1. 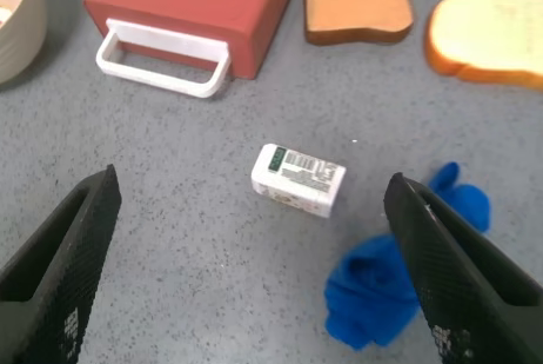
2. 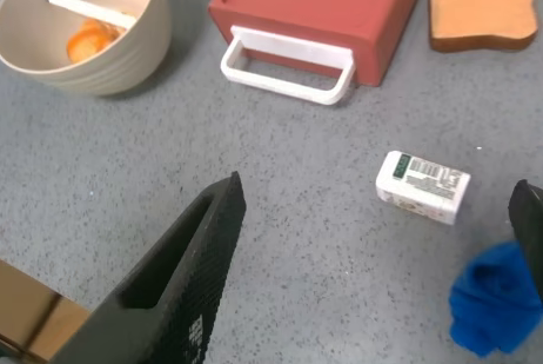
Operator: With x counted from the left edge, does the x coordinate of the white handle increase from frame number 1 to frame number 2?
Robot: yes
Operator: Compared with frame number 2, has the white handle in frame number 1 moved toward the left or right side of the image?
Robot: left
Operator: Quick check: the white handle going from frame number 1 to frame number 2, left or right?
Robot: right
